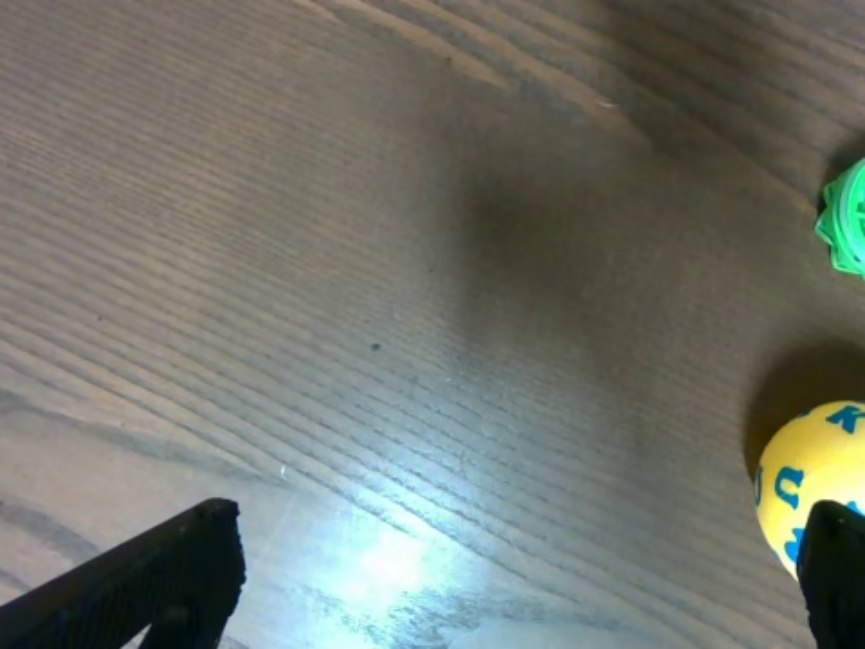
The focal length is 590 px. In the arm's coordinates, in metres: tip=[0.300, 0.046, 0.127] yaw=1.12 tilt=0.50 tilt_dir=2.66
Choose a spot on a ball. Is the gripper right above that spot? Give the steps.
Ball: at (855, 457)
Going straight down, the gripper lands at: (503, 424)
Error right in the picture: about 0.108 m
Error up in the picture: about -0.002 m
Picture right, in the arm's axes = (cos(yaw), sin(yaw)) = (cos(1.12), sin(1.12)) = (0.436, 0.900)
Picture up, in the arm's axes = (-sin(yaw), cos(yaw)) = (-0.900, 0.436)
Move = error right * picture right + error up * picture up = 0.108 * (0.436, 0.900) + (-0.002) * (-0.900, 0.436) = (0.049, 0.096) m
Goal = tip + move = (0.300, 0.046) + (0.049, 0.096) = (0.349, 0.142) m
Distance to move = sqrt(0.049^2 + 0.096^2) = 0.108 m
Lined up (within 0.02 m)? 0.108 >= 0.02, so no
